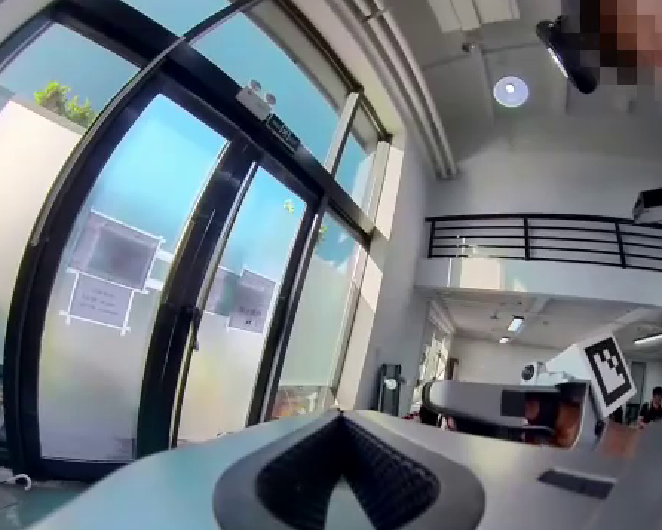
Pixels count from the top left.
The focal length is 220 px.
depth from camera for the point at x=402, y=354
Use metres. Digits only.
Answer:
3.259
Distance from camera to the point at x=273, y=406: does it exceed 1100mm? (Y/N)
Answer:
Y.
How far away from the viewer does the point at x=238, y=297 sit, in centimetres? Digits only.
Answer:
153.4
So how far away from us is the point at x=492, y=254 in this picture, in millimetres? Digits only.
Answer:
3274
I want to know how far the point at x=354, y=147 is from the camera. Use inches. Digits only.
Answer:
116.1
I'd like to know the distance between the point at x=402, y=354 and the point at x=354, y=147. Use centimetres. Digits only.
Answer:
313.5
